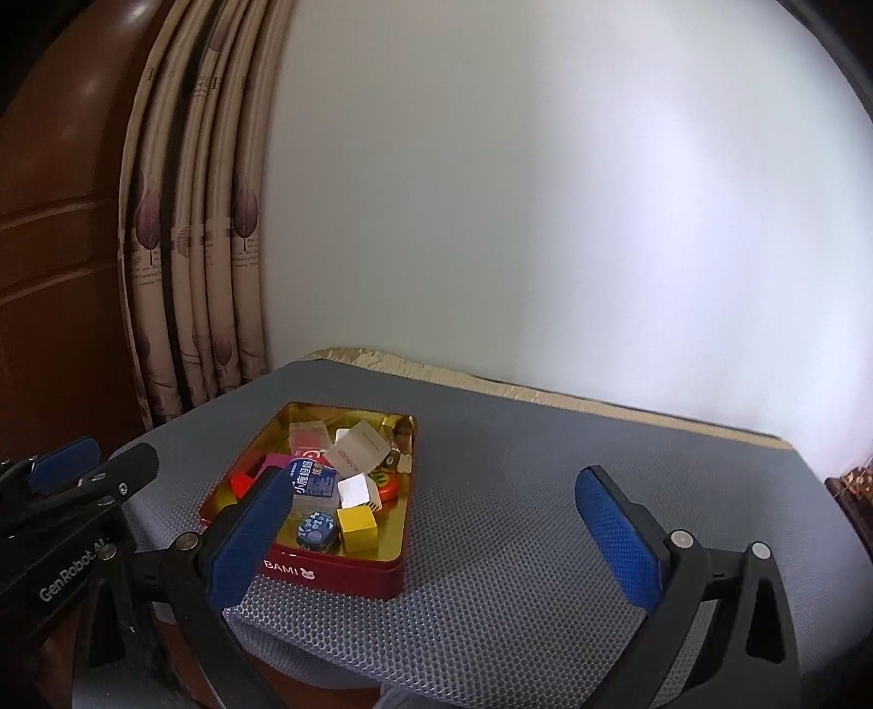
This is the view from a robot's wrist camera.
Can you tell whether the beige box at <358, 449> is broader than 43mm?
yes

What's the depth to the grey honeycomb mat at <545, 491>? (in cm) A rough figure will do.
39cm

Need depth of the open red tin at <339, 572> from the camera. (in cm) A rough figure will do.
22cm

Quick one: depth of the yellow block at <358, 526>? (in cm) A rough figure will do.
27cm

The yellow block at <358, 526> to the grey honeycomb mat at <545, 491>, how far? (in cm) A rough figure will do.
24cm

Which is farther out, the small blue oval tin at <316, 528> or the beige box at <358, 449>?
the beige box

